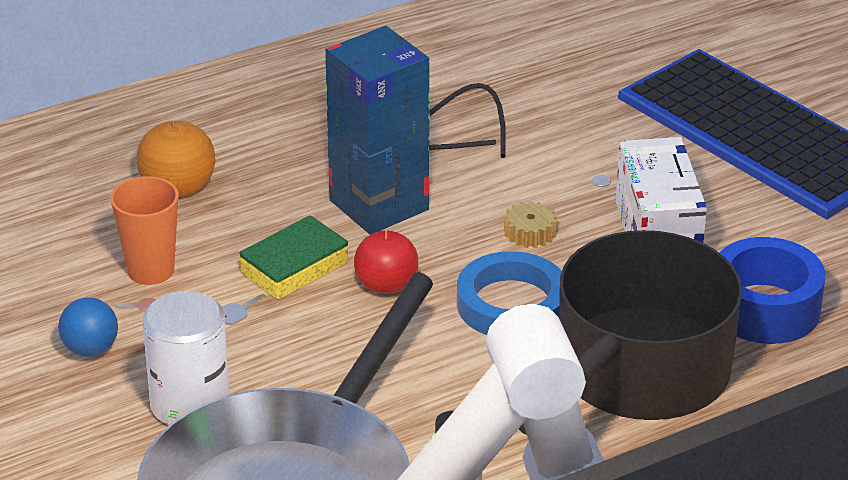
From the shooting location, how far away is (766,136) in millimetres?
2537

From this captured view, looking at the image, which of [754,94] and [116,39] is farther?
[116,39]

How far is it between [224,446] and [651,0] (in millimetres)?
910

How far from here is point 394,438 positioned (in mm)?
2110

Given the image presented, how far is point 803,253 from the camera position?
7.618 feet

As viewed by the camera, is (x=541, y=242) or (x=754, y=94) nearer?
(x=541, y=242)

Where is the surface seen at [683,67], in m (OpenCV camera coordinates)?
(0.291, -0.193, 2.649)

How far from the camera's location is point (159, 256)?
91.96 inches

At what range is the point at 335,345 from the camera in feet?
7.492

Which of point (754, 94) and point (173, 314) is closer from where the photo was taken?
point (173, 314)

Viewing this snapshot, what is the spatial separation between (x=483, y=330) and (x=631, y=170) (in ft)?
0.769

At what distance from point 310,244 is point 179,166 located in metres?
0.171

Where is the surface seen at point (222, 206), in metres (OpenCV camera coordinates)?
(-0.210, -0.035, 2.463)

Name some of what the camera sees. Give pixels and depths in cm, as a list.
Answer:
- box [378, 128]: 235.2 cm

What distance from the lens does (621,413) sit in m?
2.199

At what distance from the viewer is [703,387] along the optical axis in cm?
219.3

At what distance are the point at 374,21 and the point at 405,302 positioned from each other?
61.3 centimetres

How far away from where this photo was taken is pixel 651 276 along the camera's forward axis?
7.550ft
